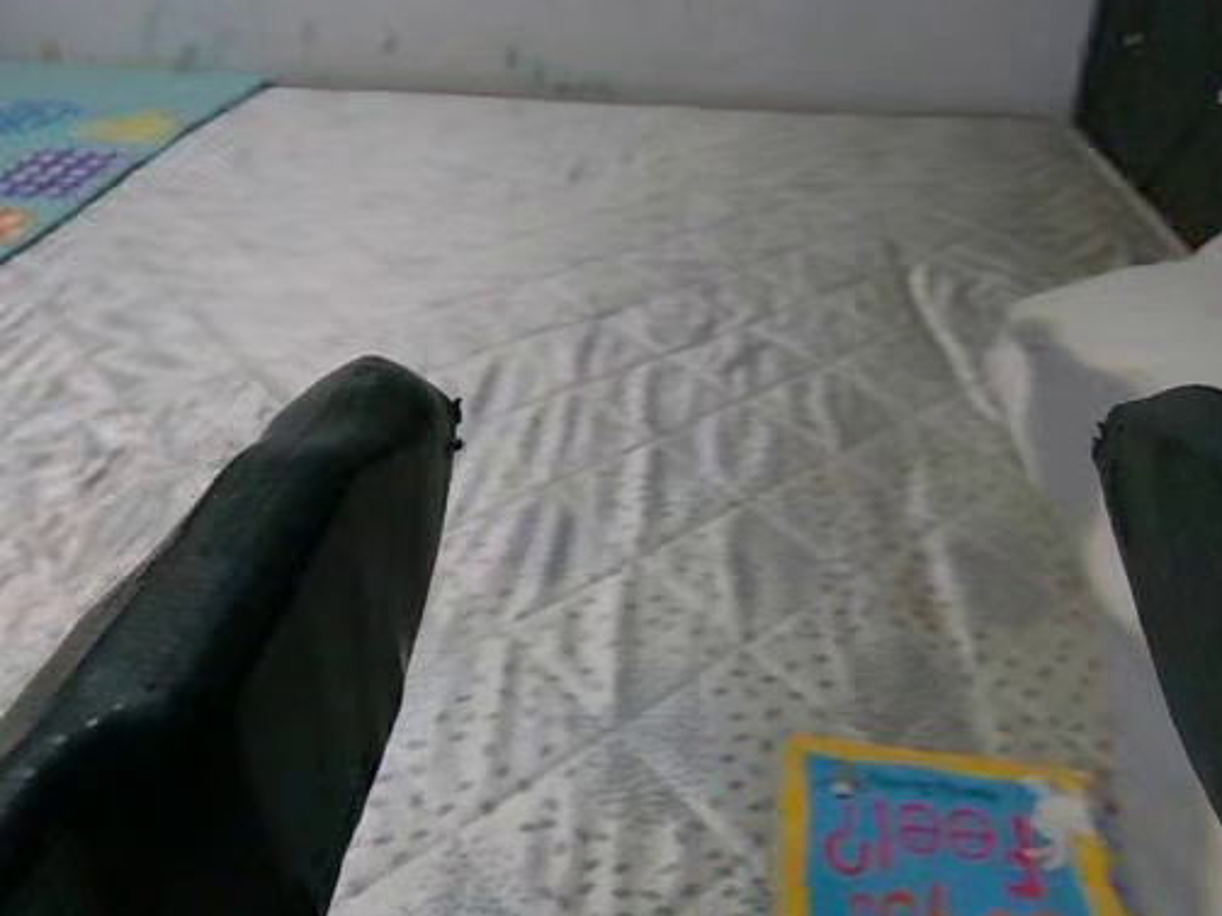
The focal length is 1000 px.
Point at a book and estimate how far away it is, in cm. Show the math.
Pixel: (943, 858)
Opposite edges: (781, 850), (1111, 850)
Size in pixels = 1111 - 781 = 330 px
True size ~ 16.8 cm
Distance from the camera = focal length * true size / size in pixels = 1000 * 16.8 / 330 = 50.9 cm
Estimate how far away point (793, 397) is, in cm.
84.0
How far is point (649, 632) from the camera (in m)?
0.61
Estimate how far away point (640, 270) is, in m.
1.03
